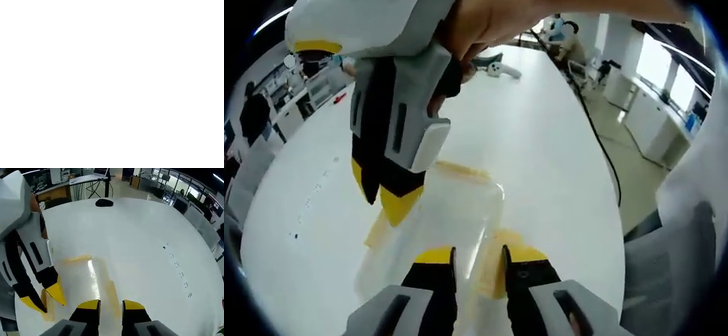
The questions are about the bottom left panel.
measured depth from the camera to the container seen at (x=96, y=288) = 20.7 centimeters
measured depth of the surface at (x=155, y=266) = 26.0 centimeters
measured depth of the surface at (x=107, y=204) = 45.3 centimeters
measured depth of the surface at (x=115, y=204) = 48.9 centimeters
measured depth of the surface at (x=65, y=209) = 43.7 centimeters
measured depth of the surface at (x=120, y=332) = 14.6 centimeters
